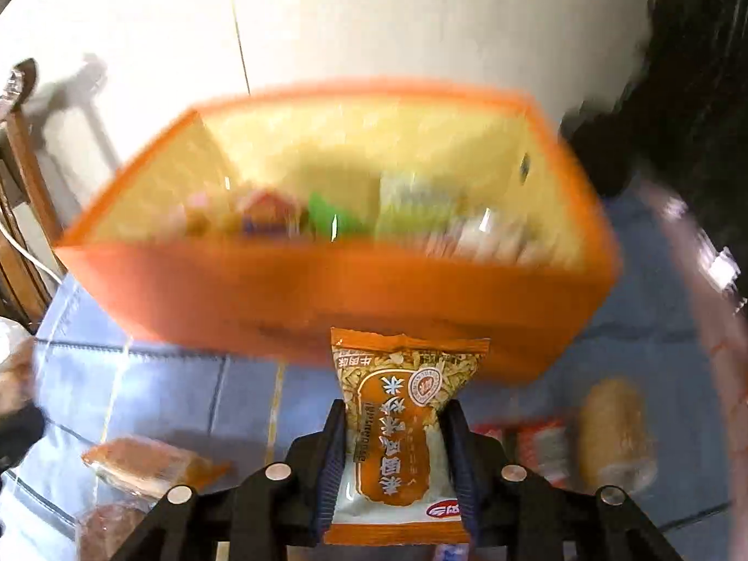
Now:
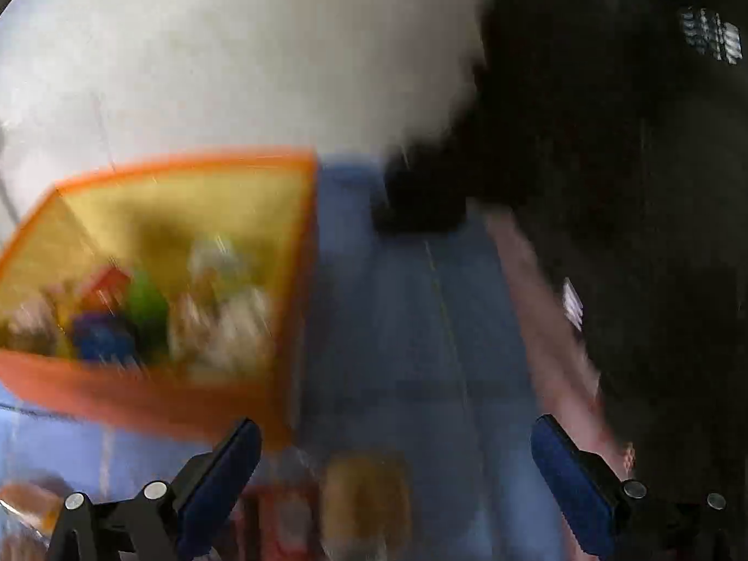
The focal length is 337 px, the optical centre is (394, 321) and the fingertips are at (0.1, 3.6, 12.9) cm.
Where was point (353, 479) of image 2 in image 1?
[622, 398]
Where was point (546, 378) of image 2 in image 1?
[711, 330]
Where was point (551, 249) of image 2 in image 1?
[707, 215]
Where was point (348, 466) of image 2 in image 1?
[617, 386]
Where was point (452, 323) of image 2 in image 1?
[639, 273]
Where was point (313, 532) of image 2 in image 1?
[571, 462]
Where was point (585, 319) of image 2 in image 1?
[739, 280]
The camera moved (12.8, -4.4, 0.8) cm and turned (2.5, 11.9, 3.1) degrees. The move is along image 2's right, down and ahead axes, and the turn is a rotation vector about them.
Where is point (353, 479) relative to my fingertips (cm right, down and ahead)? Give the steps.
In image 1: (622, 398)
Lens distortion: too large to triangulate
Estimated depth ≈ 19.1 cm
Right of the camera ≈ -2.5 cm
Down from the camera ≈ 9.8 cm
Offset = (right, down, depth) - fingertips = (-2.5, 9.8, 19.1) - (0.1, 3.6, 12.9) = (-2.6, 6.2, 6.2) cm
Would the fingertips close on that exact spot? no
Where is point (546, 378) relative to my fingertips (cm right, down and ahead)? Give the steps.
In image 1: (711, 330)
Lens distortion: too large to triangulate
Estimated depth ≈ 28.4 cm
Right of the camera ≈ 13.9 cm
Down from the camera ≈ 5.2 cm
Offset = (right, down, depth) - fingertips = (13.9, 5.2, 28.4) - (0.1, 3.6, 12.9) = (13.8, 1.6, 15.5) cm
Would the fingertips close on that exact spot? no
